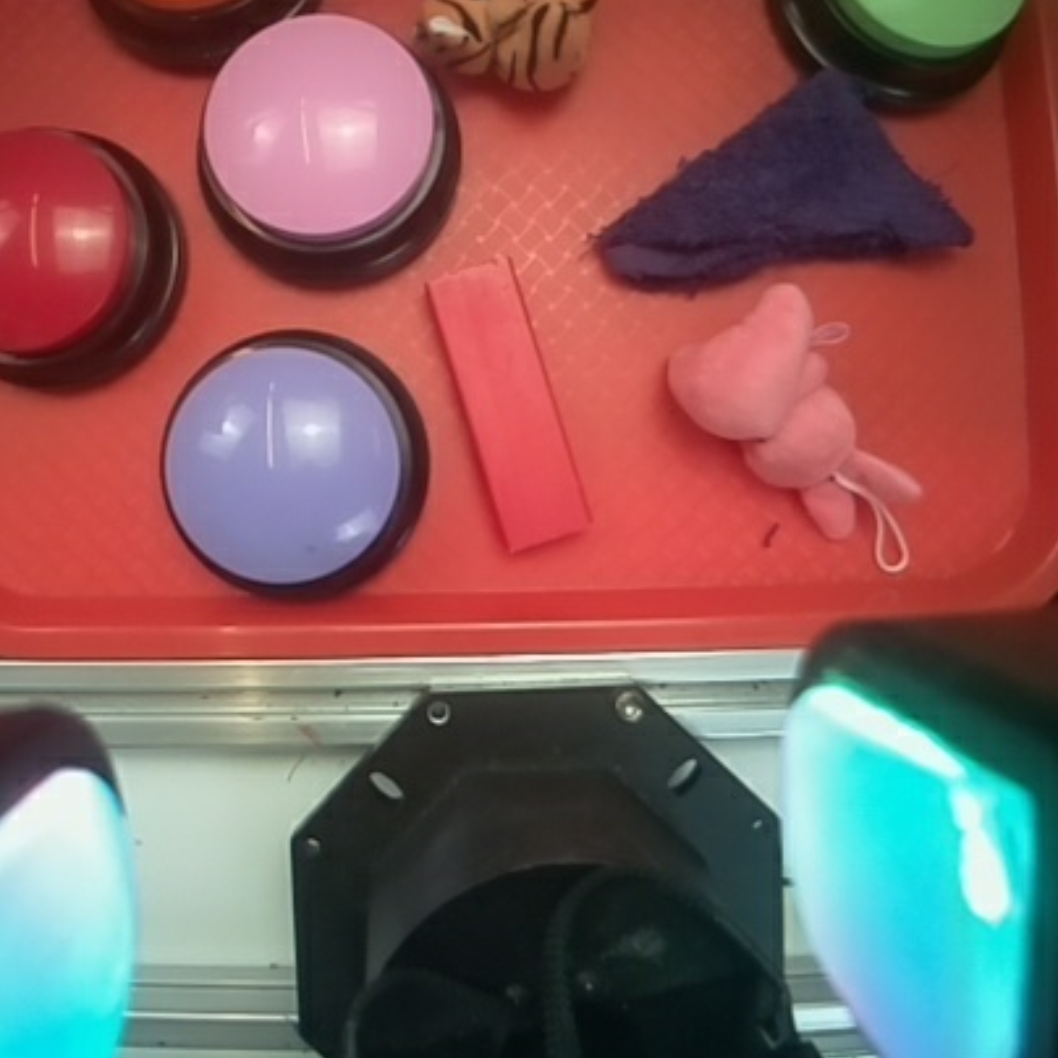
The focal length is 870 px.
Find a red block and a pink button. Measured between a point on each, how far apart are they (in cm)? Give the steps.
Red block: pixel (511, 404), depth ≈ 27.8 cm
Pink button: pixel (328, 134), depth ≈ 25.8 cm
Offset across the image ≈ 9.8 cm
Depth offset = 27.8 − 25.8 = 2.0 cm
Total distance = √(offset across the image² + depth offset²) = √(9.8² + 2.0²) = 10.0 cm
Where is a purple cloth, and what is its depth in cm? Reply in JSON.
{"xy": [792, 205], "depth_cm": 27.3}
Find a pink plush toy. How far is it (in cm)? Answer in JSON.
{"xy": [768, 404], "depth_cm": 24.8}
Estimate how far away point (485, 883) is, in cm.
20.2
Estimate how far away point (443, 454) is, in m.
0.290
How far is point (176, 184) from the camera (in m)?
0.292
